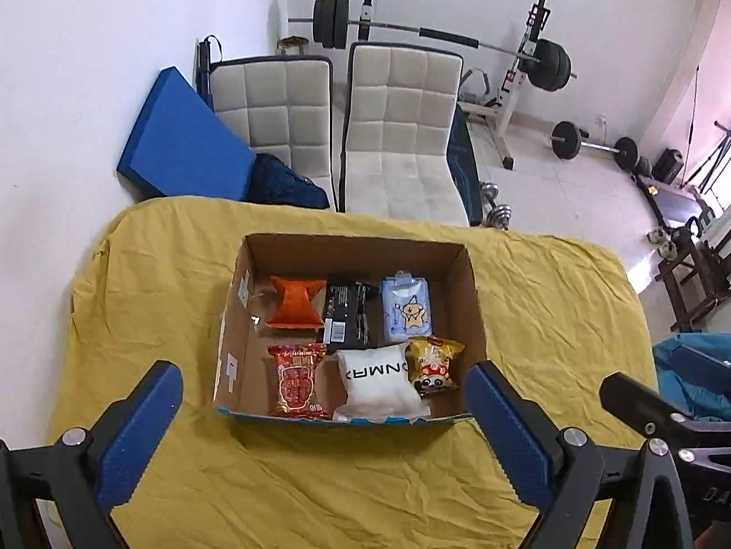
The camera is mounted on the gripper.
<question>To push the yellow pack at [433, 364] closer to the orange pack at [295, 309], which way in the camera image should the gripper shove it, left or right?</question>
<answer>Left.</answer>
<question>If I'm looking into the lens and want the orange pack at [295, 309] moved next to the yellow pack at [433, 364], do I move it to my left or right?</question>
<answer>Left.</answer>
